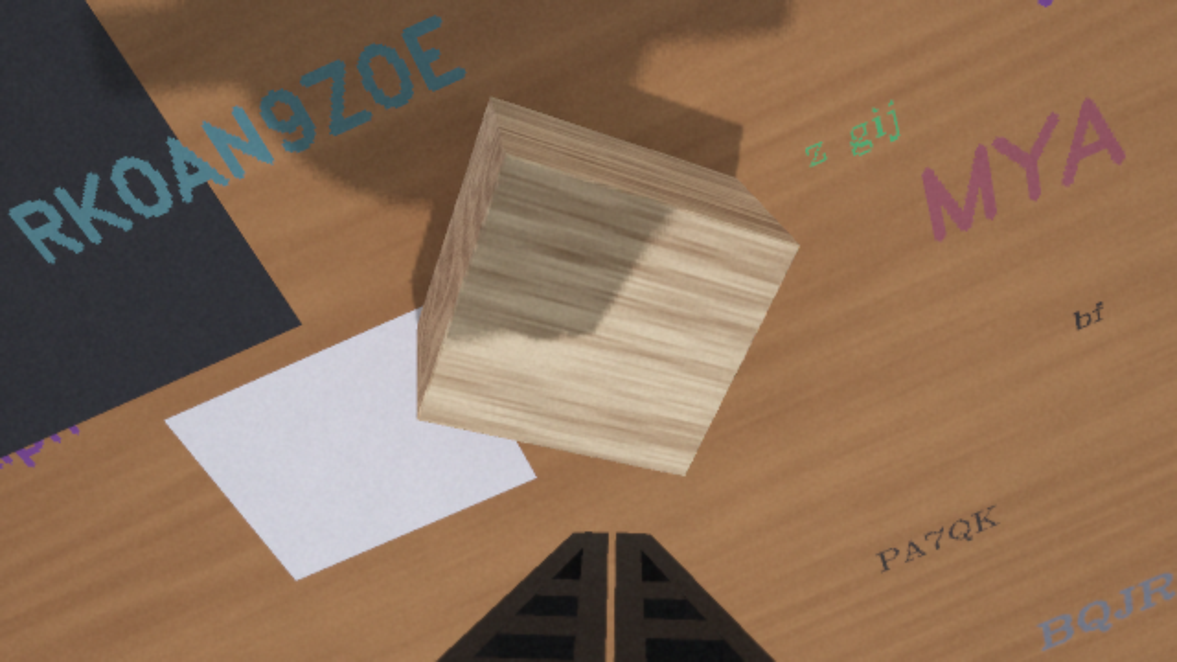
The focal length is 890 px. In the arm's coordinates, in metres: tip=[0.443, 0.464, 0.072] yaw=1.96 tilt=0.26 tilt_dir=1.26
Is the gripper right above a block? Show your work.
Block: pixel (593, 293)
Going straight down, the gripper lands at: (565, 383)
Offset right in the picture ~ 0.005 m
Offset up in the picture ~ 0.018 m
Picture right, in the arm's axes = (cos(yaw), sin(yaw)) = (cos(1.96), sin(1.96)) = (-0.379, 0.925)
Picture up, in the arm's axes = (-sin(yaw), cos(yaw)) = (-0.925, -0.379)
Move = offset right * picture right + offset up * picture up = 0.005 * (-0.379, 0.925) + 0.018 * (-0.925, -0.379) = (-0.019, -0.002) m
New position = tip + move = (0.443, 0.464) + (-0.019, -0.002) = (0.424, 0.462) m
Length of the move = sqrt((-0.019)**2 + (-0.002)**2) = 0.019 m
Lined up (within 0.02 m)? 0.019 < 0.02, so yes
